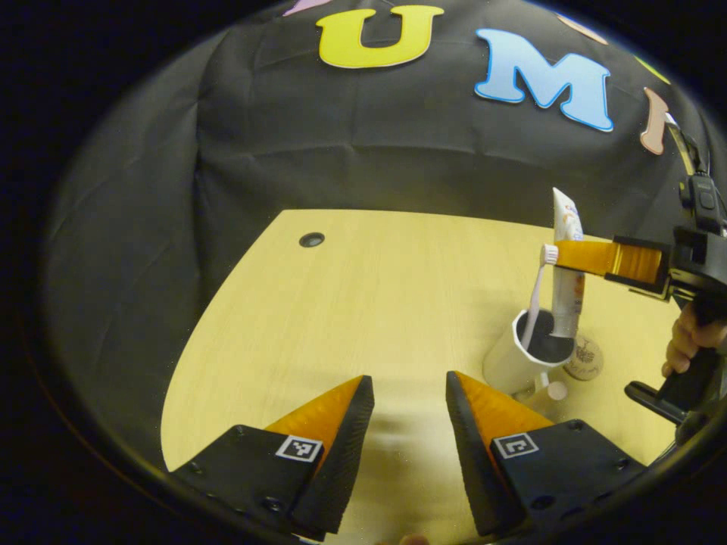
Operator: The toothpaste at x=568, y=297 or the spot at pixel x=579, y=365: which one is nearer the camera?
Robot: toothpaste at x=568, y=297
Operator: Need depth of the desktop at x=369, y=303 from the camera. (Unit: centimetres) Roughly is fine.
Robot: 39
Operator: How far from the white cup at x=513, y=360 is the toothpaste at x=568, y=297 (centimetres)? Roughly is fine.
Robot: 10
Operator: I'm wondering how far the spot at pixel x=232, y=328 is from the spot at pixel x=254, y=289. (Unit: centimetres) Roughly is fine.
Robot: 10
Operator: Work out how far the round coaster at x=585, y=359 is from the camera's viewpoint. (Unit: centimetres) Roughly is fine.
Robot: 25
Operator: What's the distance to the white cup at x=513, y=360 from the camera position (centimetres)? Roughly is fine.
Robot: 21
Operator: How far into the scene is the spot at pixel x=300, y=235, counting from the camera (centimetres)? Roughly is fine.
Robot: 56
